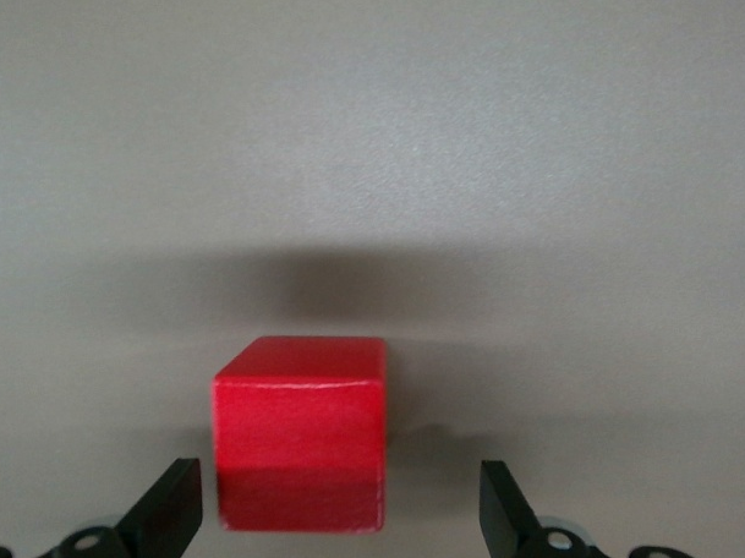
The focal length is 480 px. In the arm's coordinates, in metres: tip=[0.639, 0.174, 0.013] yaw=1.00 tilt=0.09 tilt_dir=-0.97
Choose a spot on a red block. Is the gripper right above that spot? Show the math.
Red block: pixel (297, 433)
Where the gripper would land: (342, 470)
Gap right in the picture ≈ -0.008 m
Gap up in the picture ≈ 0.028 m
Picture right, in the arm's axes = (cos(yaw), sin(yaw)) = (cos(1.00), sin(1.00)) = (0.540, 0.841)
Picture up, in the arm's axes = (-sin(yaw), cos(yaw)) = (-0.841, 0.540)
Move = gap right * picture right + gap up * picture up = -0.008 * (0.540, 0.841) + 0.028 * (-0.841, 0.540) = (-0.028, 0.008) m
Goal = tip + move = (0.639, 0.174) + (-0.028, 0.008) = (0.611, 0.182) m
Length of the move = sqrt((-0.028)^2 + 0.008^2) = 0.029 m
Lined up (within 0.02 m)? 0.029 >= 0.02, so no
